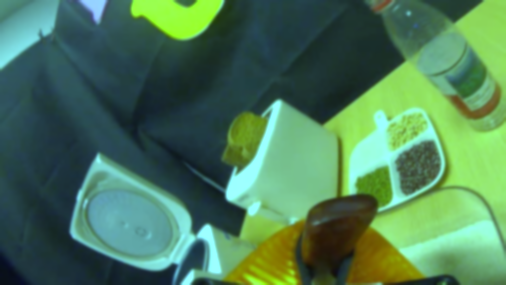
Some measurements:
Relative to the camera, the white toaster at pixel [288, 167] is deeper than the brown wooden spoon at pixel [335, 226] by 30.5cm.
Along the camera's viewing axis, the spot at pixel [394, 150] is 32.9cm out.
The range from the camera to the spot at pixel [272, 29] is 57.6cm.
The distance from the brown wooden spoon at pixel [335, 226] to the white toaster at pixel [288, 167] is 30.6cm.
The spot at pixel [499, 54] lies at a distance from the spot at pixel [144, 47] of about 89.7cm.
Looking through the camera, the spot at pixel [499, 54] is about 19.8cm away.
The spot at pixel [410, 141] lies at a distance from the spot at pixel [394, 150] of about 2.9cm.
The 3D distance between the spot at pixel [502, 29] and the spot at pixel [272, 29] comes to 52.2cm.
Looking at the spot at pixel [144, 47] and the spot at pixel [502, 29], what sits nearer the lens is the spot at pixel [502, 29].
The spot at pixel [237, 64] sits 68.2cm from the camera.
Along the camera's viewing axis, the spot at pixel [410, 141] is 30.9cm out.
